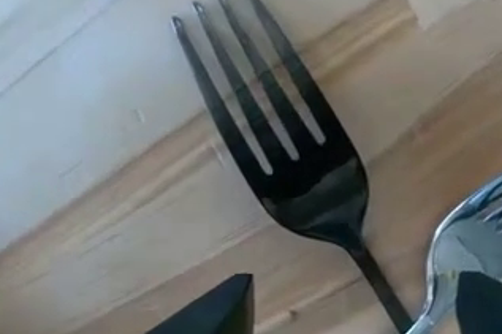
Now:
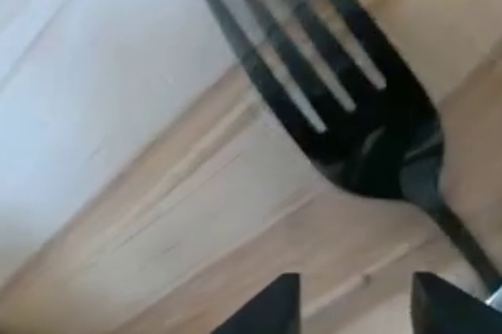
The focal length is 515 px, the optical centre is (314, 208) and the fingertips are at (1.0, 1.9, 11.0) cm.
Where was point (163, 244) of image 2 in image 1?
[116, 261]
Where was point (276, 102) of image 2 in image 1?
[234, 146]
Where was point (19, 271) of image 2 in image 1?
out of view
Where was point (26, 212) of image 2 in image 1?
out of view
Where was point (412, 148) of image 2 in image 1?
[343, 197]
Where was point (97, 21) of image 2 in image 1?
[90, 61]
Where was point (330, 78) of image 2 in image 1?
[281, 131]
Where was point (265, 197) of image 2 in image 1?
[212, 228]
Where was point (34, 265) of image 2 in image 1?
out of view
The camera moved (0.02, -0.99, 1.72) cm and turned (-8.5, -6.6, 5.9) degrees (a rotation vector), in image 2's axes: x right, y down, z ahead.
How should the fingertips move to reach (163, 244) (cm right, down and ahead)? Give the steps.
In image 1: (116, 261)
Lens distortion: small
Without the rotation = (116, 261) rotated by (8.5, 6.6, -5.9) degrees = (185, 200)
Parallax in y = 200 − 244 = -44 px
Pixels from centre = 200 − 208 = -8 px
Depth = (focal length × move down − pixels from centre × move ahead) / parallax = (515 × (-0.99) − (-8) × 1.72) / (-44) = (-509.85 − (-13.76)) / (-44) = -496.09 / (-44) = 11.3 cm
Right of the camera = (x − centre x) × depth / focal length = (163 − 314) × 11.3 / 515 = -3.3 cm
Down from the camera = (y − centre y) × depth / focal length = (244 − 208) × 11.3 / 515 = 0.8 cm
From the fingertips = (right, down, depth) − fingertips = (-3.3, 0.8, 11.3) − (1.0, 1.9, 11.0) = (-4.3, -1.1, 0.3) cm
Between the fingers? maybe
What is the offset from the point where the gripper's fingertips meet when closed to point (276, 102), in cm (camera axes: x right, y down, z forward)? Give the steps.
In image 1: (234, 146)
Lens distortion: small
Without the rotation = (234, 146) rotated by (8.5, 6.6, -5.9) degrees = (283, 74)
Parallax in y = 74 − 102 = -28 px
Pixels from centre = 74 − 208 = -134 px
Depth = (focal length × move down − pixels from centre × move ahead) / parallax = (515 × (-0.99) − (-134) × 1.72) / (-28) = (-509.85 − (-230.48)) / (-28) = -279.37 / (-28) = 10.0 cm
Right of the camera = (x − centre x) × depth / focal length = (276 − 314) × 10.0 / 515 = -0.7 cm
Down from the camera = (y − centre y) × depth / focal length = (102 − 208) × 10.0 / 515 = -2.1 cm
From the fingertips = (right, down, depth) − fingertips = (-0.7, -2.1, 10.0) − (1.0, 1.9, 11.0) = (-1.7, -4.0, -1.0) cm
Between the fingers? no
